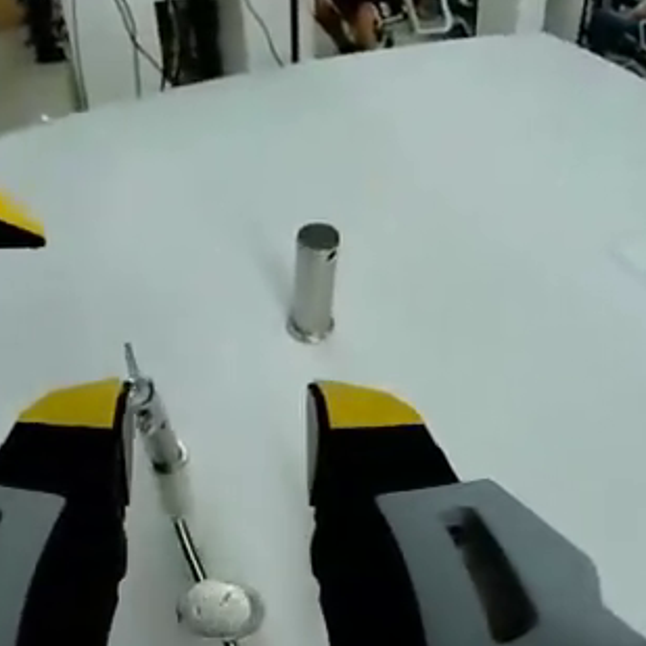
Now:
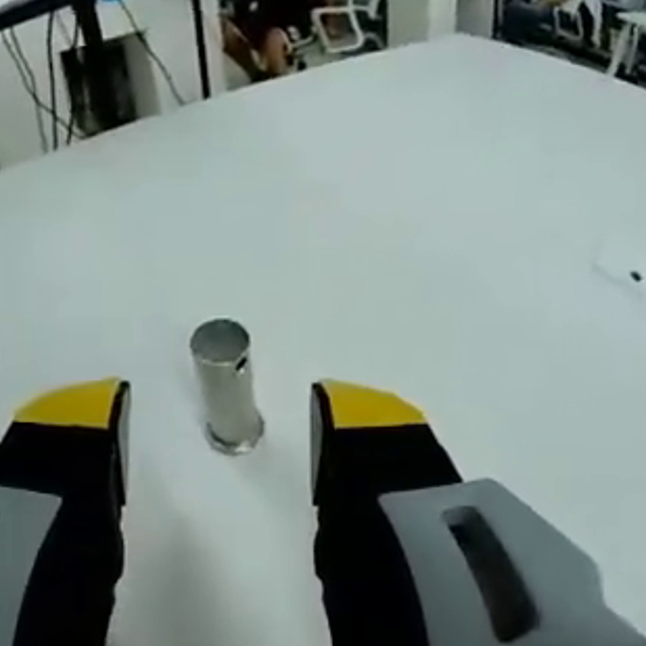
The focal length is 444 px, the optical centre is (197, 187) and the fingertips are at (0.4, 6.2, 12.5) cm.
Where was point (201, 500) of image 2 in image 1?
[274, 391]
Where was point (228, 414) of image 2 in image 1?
[310, 304]
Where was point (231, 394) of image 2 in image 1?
[316, 282]
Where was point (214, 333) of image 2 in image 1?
[316, 231]
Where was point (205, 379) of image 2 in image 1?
[299, 264]
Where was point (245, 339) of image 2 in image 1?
[336, 239]
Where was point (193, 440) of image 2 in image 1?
[275, 327]
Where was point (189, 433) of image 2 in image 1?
[272, 321]
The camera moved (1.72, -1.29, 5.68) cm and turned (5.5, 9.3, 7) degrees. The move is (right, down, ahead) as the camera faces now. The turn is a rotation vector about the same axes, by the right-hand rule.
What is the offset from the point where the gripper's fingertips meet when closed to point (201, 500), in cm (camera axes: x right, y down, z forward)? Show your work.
Match in image 1: (274, 391)
Lens distortion: too large to triangulate
Depth by eye: about 14.0 cm
Right of the camera: about 0.1 cm
Down from the camera: about 12.1 cm
Offset = (right, down, depth) - fingertips = (0.1, 12.1, 14.0) - (0.4, 6.2, 12.5) = (-0.3, 5.9, 1.5) cm
Would closing now pinch that exact spot? no
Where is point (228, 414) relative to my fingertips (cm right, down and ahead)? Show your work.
Match in image 1: (310, 304)
Lens distortion: too large to triangulate
Depth by eye: about 14.3 cm
Right of the camera: about 1.1 cm
Down from the camera: about 8.1 cm
Offset = (right, down, depth) - fingertips = (1.1, 8.1, 14.3) - (0.4, 6.2, 12.5) = (0.7, 1.9, 1.8) cm
Would closing now pinch that exact spot? no
